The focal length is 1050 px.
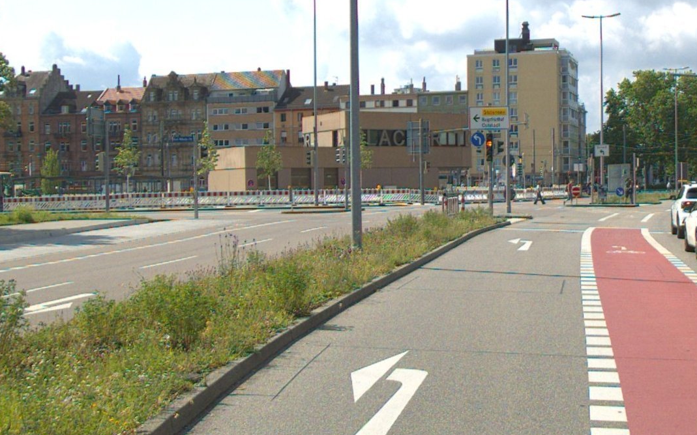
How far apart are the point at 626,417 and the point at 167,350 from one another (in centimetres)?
350

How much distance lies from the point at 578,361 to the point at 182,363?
347 centimetres

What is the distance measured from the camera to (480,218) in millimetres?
34572

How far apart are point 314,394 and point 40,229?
93.6 ft

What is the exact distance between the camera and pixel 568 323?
1188 cm

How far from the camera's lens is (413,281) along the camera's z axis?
16716 millimetres

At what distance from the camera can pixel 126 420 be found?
5.99m

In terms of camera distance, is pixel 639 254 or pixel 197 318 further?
pixel 639 254

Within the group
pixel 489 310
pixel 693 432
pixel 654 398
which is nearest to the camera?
pixel 693 432

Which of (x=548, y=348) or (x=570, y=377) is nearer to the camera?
(x=570, y=377)

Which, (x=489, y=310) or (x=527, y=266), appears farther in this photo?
(x=527, y=266)

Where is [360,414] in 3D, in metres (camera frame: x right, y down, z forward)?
(0.08, 1.25, 7.08)

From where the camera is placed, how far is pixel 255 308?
10352 mm

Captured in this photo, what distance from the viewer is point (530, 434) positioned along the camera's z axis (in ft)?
21.6

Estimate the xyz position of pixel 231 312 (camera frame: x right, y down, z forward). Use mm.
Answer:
(-1179, 918, 10792)

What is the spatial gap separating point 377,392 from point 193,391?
136 centimetres

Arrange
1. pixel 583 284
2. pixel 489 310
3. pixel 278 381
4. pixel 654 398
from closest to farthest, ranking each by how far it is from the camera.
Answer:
pixel 654 398 → pixel 278 381 → pixel 489 310 → pixel 583 284

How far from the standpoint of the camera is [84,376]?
7.48 meters

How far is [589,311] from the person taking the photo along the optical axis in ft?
42.5

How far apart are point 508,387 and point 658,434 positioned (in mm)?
1699

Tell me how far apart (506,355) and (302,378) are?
2.14 meters

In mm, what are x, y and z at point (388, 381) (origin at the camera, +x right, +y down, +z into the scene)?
(318, 1228, 8316)

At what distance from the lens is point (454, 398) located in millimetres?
7734
